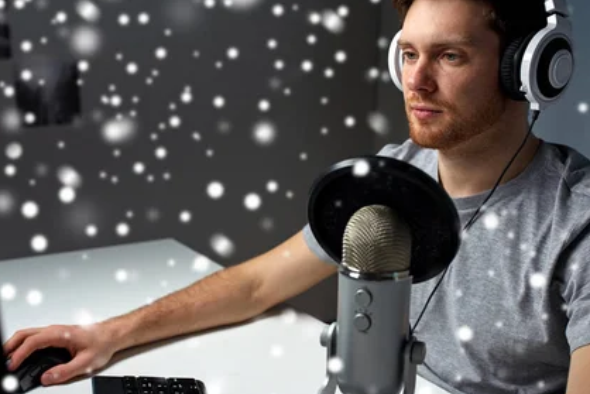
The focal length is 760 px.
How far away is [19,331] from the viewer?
1.15 m

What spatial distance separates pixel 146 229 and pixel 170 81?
0.46 metres

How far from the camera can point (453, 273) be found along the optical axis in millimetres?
1200

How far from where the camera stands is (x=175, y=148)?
2309 millimetres

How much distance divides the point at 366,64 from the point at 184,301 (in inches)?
60.9

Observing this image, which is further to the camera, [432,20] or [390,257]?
[432,20]

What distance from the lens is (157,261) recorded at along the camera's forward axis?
5.40ft

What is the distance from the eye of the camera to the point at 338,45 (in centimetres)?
254

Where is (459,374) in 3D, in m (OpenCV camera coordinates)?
(0.25, 0.28, 1.18)

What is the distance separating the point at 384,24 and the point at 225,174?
29.7 inches

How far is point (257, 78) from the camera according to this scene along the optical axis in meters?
2.42

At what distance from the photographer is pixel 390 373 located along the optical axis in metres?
0.75

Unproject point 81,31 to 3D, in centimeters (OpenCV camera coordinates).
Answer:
(-59, -46, 208)

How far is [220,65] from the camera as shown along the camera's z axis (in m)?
2.34

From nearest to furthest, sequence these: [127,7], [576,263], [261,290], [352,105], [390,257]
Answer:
[390,257] → [576,263] → [261,290] → [127,7] → [352,105]

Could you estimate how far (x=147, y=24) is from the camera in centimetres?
219

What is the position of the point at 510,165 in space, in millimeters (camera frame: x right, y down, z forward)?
(338, -49, 1201)

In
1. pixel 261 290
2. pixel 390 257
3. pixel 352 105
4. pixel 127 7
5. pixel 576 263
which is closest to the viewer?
pixel 390 257

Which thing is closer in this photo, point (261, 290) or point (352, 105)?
point (261, 290)

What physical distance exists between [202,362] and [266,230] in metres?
1.39

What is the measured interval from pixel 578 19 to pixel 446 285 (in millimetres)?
1152

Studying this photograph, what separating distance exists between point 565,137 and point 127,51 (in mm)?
1261
